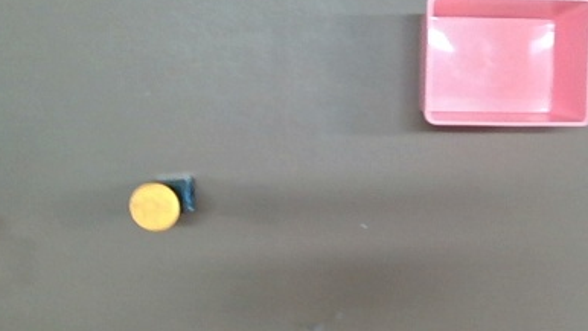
To fit around the yellow button, the fingers should spread 4.1 cm.
The estimated depth of the pink tray from the camera is 56.4 cm.
